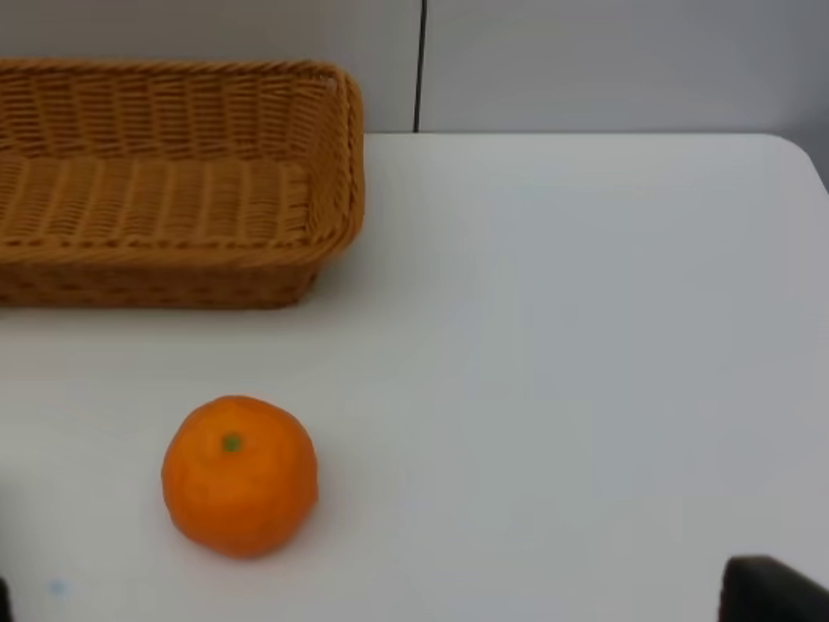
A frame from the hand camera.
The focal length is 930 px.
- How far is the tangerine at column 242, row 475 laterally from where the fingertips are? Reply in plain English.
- Taken left-right from the claw, the tangerine at column 242, row 475 is located 0.043 m to the left.
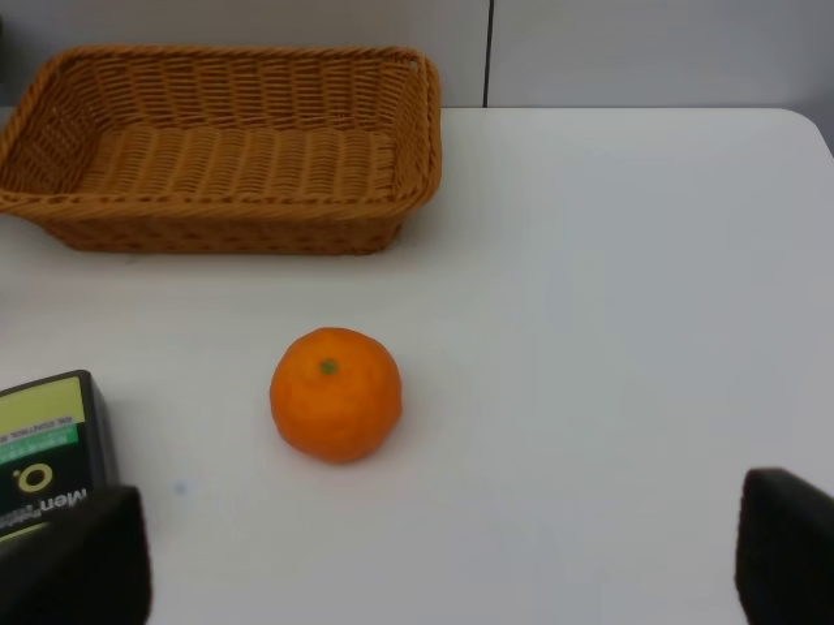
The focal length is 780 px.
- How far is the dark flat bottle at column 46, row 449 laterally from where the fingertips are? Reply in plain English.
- Taken left-right from the claw, the dark flat bottle at column 46, row 449 is located 0.191 m to the left.
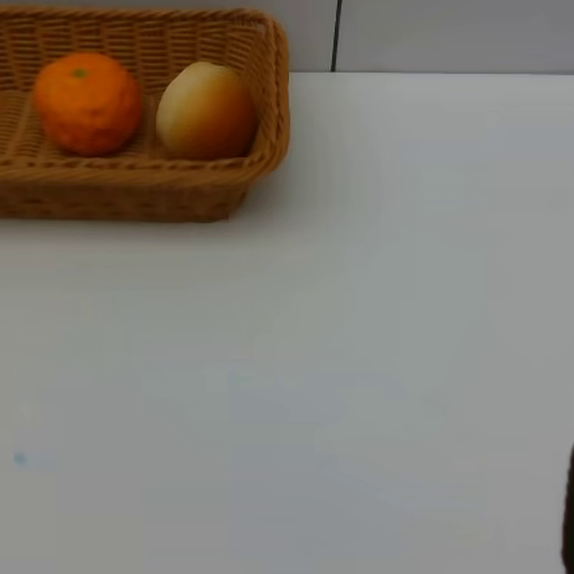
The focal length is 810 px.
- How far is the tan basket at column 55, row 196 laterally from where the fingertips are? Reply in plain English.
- Taken left-right from the claw, the tan basket at column 55, row 196 is located 0.114 m to the left.
